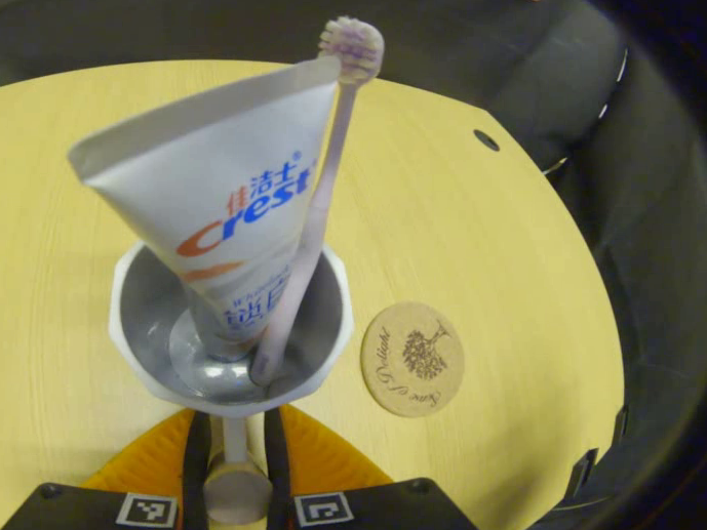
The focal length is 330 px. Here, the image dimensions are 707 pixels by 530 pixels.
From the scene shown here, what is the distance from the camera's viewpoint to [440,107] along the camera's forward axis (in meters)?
0.560

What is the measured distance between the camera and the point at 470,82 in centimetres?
56.4

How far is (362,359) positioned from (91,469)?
8.36 inches

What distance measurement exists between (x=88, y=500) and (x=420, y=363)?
248mm

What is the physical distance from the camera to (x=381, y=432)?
22.3cm

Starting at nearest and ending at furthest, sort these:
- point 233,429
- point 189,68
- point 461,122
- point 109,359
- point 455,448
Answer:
point 233,429 < point 109,359 < point 455,448 < point 189,68 < point 461,122

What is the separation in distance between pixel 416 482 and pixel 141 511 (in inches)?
3.17

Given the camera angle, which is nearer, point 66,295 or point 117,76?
point 66,295

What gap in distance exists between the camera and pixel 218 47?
1.198 feet

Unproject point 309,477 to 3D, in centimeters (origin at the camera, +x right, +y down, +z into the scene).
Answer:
(-0.7, 7.8, 8.7)

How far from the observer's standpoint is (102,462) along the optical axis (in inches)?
4.92

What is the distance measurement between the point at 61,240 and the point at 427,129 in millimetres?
509

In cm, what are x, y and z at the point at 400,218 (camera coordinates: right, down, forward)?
(5.1, -5.3, 33.7)

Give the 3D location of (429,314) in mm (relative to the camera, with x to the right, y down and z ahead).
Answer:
(71, 48, 290)

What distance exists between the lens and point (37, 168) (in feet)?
0.616

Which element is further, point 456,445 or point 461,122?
point 461,122

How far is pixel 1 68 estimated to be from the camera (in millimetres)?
181

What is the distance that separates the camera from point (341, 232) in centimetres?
29.3

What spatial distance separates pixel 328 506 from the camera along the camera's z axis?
0.069 m

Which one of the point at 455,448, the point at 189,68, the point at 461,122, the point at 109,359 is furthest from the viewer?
the point at 461,122

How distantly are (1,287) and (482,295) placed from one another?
0.445 meters

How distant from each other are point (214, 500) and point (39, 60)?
612mm
